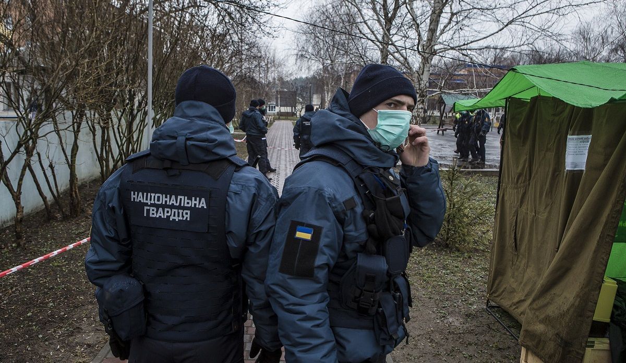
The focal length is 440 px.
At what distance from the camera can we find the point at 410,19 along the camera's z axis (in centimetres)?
1091

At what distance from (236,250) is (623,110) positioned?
2576 millimetres

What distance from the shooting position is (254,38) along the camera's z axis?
14.5 m

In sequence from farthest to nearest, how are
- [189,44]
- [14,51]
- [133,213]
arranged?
[189,44], [14,51], [133,213]

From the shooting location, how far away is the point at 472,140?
15.5 meters

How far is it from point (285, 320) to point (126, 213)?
3.02 ft

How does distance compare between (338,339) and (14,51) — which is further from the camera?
(14,51)

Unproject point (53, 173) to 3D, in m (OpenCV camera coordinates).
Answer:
(-4.10, -0.13, 6.98)

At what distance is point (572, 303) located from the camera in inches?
115

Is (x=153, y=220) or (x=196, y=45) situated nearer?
(x=153, y=220)

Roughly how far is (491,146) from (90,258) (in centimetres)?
2456

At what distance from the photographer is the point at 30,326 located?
4.00 metres

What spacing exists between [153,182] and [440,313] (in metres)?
3.55

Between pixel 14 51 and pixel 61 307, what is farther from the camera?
pixel 14 51

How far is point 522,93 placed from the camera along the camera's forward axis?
4.25 metres

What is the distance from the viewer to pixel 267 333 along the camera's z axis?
1923 mm

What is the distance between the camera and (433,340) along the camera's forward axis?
405 centimetres

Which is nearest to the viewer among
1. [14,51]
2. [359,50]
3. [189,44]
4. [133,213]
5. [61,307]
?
[133,213]

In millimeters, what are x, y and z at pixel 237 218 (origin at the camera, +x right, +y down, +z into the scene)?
(-334, 163, 1953)

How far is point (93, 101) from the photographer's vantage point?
20.1ft

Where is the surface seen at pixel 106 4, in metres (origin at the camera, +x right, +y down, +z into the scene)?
(-3.30, -2.81, 7.02)

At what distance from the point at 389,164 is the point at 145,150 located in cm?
116

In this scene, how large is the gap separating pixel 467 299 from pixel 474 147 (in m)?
11.8
